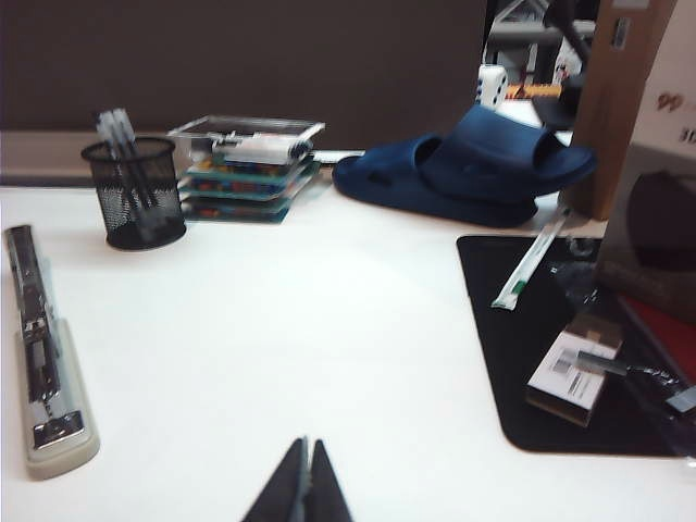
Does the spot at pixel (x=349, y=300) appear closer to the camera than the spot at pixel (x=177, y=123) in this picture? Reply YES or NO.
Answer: YES
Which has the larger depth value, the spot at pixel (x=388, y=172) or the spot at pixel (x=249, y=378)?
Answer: the spot at pixel (x=388, y=172)
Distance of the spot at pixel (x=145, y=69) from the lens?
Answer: about 73.0 cm
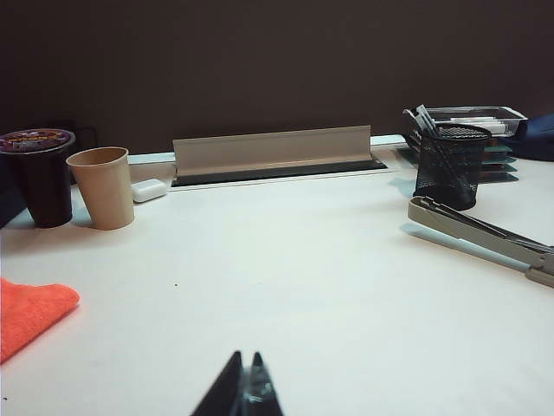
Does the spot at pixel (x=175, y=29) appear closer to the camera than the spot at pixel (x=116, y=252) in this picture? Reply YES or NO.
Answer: NO
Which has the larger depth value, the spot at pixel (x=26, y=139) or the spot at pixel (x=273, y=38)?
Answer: the spot at pixel (x=273, y=38)
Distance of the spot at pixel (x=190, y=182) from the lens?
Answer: about 67.0 cm
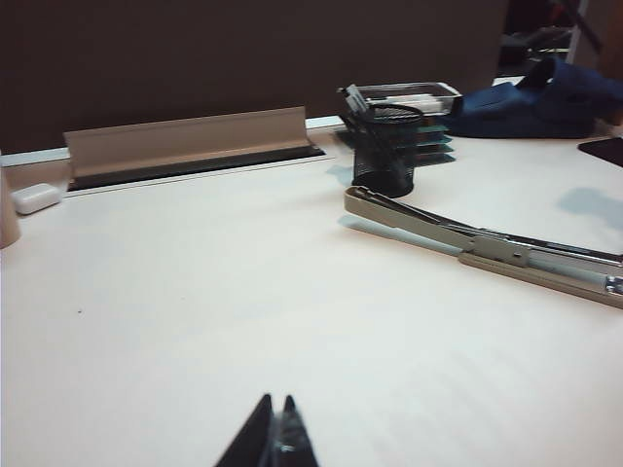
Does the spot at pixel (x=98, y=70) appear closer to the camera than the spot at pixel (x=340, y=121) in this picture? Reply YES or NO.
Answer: YES
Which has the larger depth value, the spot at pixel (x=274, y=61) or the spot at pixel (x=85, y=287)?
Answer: the spot at pixel (x=274, y=61)
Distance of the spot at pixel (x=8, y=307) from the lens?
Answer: about 39.3 cm
